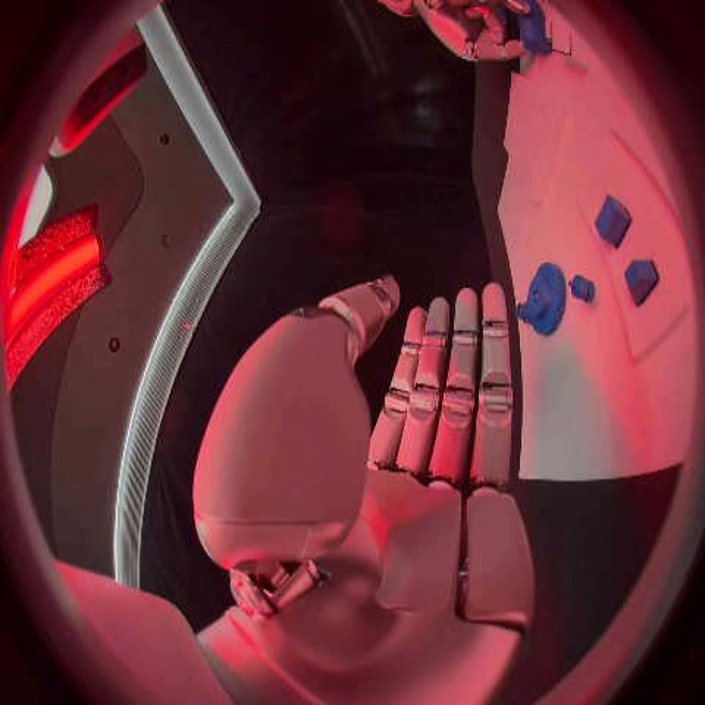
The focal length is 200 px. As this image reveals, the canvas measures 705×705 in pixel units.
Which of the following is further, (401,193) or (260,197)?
(260,197)

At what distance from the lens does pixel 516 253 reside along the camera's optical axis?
0.799ft

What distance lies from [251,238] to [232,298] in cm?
43.0

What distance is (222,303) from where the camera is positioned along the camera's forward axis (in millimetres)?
1190

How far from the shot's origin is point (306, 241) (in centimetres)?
105.8

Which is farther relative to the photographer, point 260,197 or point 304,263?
point 260,197

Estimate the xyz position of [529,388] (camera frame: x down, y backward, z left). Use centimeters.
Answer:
(3.5, -19.1, -21.9)

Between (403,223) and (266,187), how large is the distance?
4.006 feet

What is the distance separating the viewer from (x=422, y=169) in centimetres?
89.1

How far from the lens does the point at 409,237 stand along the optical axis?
0.839 metres

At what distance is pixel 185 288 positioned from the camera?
3.712ft

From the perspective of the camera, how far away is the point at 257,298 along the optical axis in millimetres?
1063

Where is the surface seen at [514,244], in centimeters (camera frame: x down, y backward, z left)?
(-14.4, -24.6, -26.2)

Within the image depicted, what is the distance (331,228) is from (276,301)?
441 millimetres

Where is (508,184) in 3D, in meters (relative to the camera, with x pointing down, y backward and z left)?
(-0.239, -0.240, -0.271)

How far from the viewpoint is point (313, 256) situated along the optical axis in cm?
100.3

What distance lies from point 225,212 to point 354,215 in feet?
3.757

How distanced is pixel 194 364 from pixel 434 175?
1809mm

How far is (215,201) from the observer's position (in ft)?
3.957

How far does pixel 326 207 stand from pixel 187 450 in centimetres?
154.0
